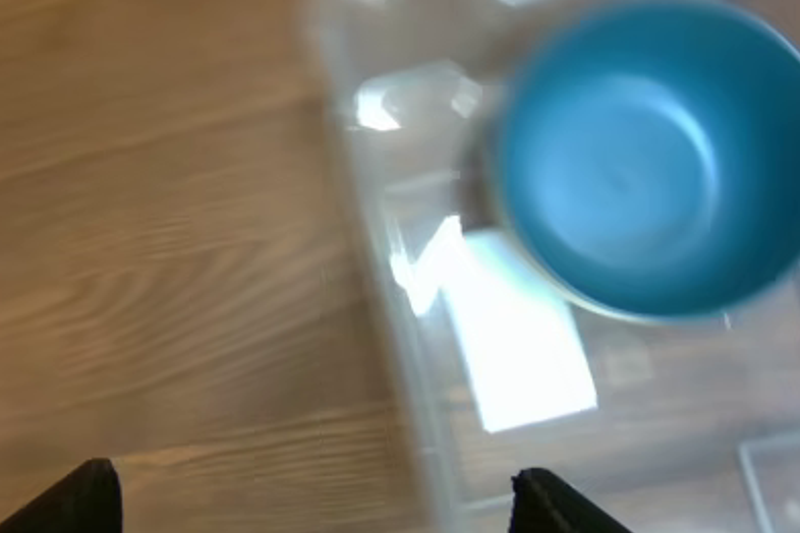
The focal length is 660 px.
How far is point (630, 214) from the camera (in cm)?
40.3
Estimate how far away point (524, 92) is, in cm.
36.6
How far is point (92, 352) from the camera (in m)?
0.46
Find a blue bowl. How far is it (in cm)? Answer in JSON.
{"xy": [666, 157], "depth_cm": 40.0}
